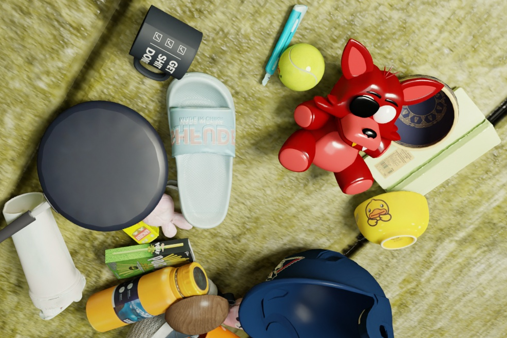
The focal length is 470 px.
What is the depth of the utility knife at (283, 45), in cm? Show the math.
Edge pixels: (302, 4), (262, 83)
Actual size across the line of sight ≈ 12.7 cm
Apparent size = √((302 - 262)² + (83 - 4)²) = 89 px
Distance from the camera = focal length × actual size / apparent size = 470 × 12.7 / 89 = 67.1 cm
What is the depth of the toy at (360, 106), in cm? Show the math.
Edge pixels: (367, 50), (283, 166)
Actual size across the line of sight ≈ 20.5 cm
Apparent size = √((367 - 283)² + (166 - 50)²) = 143 px
Distance from the camera = focal length × actual size / apparent size = 470 × 20.5 / 143 = 67.4 cm
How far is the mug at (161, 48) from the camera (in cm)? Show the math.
Edge pixels: (177, 19), (148, 77)
Actual size across the line of sight ≈ 9.1 cm
Apparent size = √((177 - 148)² + (77 - 19)²) = 65 px
Distance from the camera = focal length × actual size / apparent size = 470 × 9.1 / 65 = 65.8 cm
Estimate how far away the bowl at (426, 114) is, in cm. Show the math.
Edge pixels: (424, 75), (424, 147)
Actual size across the line of sight ≈ 10.7 cm
Apparent size = 147 - 75 = 72 px
Distance from the camera = focal length × actual size / apparent size = 470 × 10.7 / 72 = 69.8 cm
